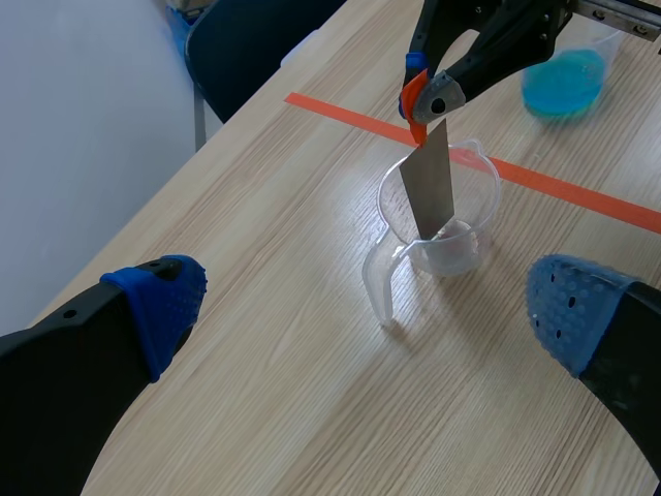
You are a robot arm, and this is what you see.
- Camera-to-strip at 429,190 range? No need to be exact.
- 12 in
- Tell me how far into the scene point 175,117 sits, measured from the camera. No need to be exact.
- 60 in
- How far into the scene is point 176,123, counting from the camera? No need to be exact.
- 60 in
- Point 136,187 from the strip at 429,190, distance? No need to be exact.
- 41 in
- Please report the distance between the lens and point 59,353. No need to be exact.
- 3 in
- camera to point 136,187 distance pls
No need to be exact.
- 44 in
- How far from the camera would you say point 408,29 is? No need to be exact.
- 22 in
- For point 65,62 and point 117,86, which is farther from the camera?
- Point 117,86
